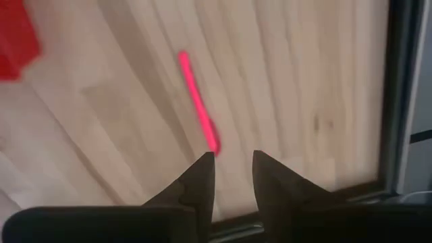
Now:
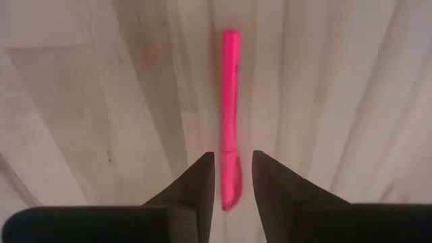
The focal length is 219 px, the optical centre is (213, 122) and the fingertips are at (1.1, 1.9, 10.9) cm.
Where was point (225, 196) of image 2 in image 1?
[211, 146]
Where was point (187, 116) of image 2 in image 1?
[175, 103]
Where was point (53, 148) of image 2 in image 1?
[109, 139]
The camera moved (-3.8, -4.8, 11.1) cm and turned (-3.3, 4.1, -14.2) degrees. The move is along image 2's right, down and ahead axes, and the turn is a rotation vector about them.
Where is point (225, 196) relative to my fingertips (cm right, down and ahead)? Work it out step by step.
Match in image 1: (211, 146)
Lens distortion: small
With the camera's turn undone = (211, 146) rotated by (3.3, -4.1, 14.2) degrees = (191, 130)
Shift in y = 130 - 196 = -66 px
Pixels from centre = 130 - 122 = 8 px
Depth = (focal length · move down - pixels from centre · move ahead) / shift = (219 · (-4.8) - 8 · 11.1) / (-66) = (-1051.2 - 88.8) / (-66) = -1140 / (-66) = 17.3 cm
Right of the camera = (x - centre x) · depth / focal length = (225 - 213) · 17.3 / 219 = 0.9 cm
Down from the camera = (y - centre y) · depth / focal length = (196 - 122) · 17.3 / 219 = 5.8 cm
From the fingertips = (right, down, depth) - fingertips = (0.9, 5.8, 17.3) - (1.1, 1.9, 10.9) = (-0.2, 3.9, 6.4) cm
Between the fingers? no
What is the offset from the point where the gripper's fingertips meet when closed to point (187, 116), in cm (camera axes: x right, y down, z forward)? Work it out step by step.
Match in image 1: (175, 103)
Lens distortion: small
With the camera's turn undone = (175, 103) rotated by (3.3, -4.1, 14.2) degrees = (166, 79)
Shift in y = 79 - 116 = -37 px
Pixels from centre = 79 - 122 = -43 px
Depth = (focal length · move down - pixels from centre · move ahead) / shift = (219 · (-4.8) - (-43) · 11.1) / (-37) = (-1051.2 - (-477.3)) / (-37) = -573.9 / (-37) = 15.5 cm
Right of the camera = (x - centre x) · depth / focal length = (187 - 213) · 15.5 / 219 = -1.8 cm
Down from the camera = (y - centre y) · depth / focal length = (116 - 122) · 15.5 / 219 = -0.4 cm
From the fingertips = (right, down, depth) - fingertips = (-1.8, -0.4, 15.5) - (1.1, 1.9, 10.9) = (-2.9, -2.3, 4.6) cm
Between the fingers? no
